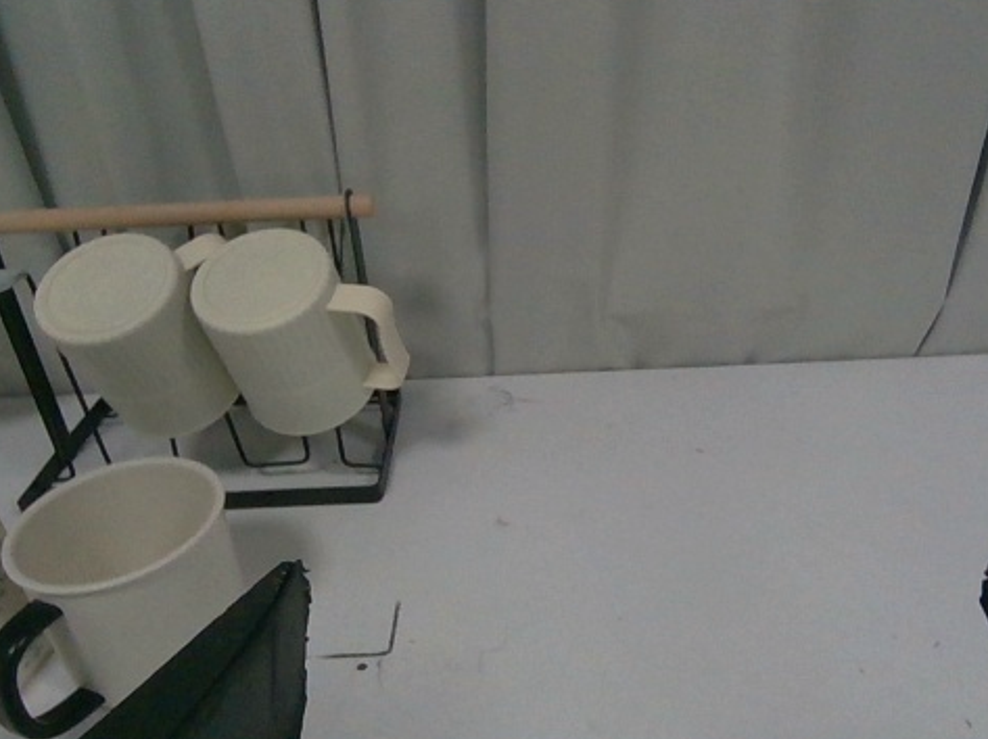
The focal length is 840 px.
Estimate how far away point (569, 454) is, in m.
0.573
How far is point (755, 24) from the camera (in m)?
0.509
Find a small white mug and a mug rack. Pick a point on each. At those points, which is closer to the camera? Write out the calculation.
Small white mug: at (111, 301), depth ≈ 42.6 cm
Mug rack: at (366, 474), depth ≈ 54.7 cm
Comparison: 42.6 < 54.7
Closer to the camera: small white mug
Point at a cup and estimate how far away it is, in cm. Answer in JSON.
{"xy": [130, 614], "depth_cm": 35.7}
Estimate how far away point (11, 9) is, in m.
0.490
